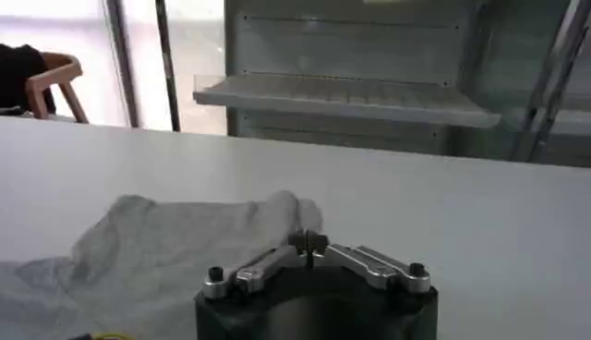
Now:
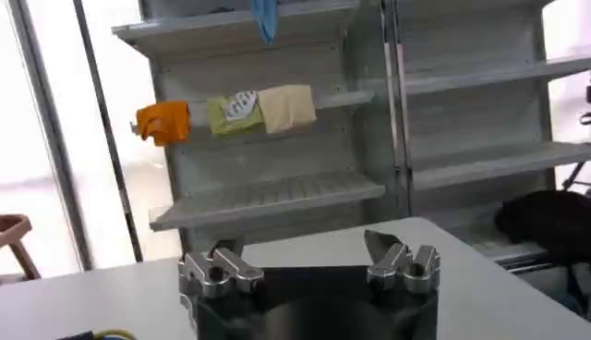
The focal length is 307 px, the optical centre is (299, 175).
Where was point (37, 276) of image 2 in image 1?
[84, 122]
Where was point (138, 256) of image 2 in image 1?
[176, 126]
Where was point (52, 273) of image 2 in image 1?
[100, 120]
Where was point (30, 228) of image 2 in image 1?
[80, 72]
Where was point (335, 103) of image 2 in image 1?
out of view
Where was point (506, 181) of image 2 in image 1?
out of view
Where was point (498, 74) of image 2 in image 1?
out of view
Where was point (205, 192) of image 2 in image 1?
[263, 72]
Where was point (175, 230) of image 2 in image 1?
[223, 107]
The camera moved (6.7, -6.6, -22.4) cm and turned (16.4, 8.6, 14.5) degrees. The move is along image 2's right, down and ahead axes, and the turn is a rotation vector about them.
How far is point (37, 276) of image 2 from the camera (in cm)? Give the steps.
Same point in image 1: (84, 122)
Lens distortion: small
Corrected for the turn = (84, 122) rotated by (-16.4, -8.6, -14.5) degrees = (6, 279)
Shift in x = 6 − 37 = -31 px
Pixels from centre = 6 − 299 = -293 px
Depth = (focal length × move right − pixels from centre × move ahead) / shift = (307 × 6.7 − (-293) × (-22.4)) / (-31) = (2056.9 − 6563.2) / (-31) = -4506.3 / (-31) = 145.4 cm
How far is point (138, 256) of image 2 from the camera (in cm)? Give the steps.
Same point in image 1: (176, 126)
Lens distortion: small
Corrected for the turn = (176, 126) rotated by (-16.4, -8.6, -14.5) degrees = (119, 255)
Shift in x = 119 − 138 = -19 px
Pixels from centre = 119 − 299 = -180 px
Depth = (focal length × move right − pixels from centre × move ahead) / shift = (307 × 6.7 − (-180) × (-22.4)) / (-19) = (2056.9 − 4032) / (-19) = -1975.1 / (-19) = 104.0 cm
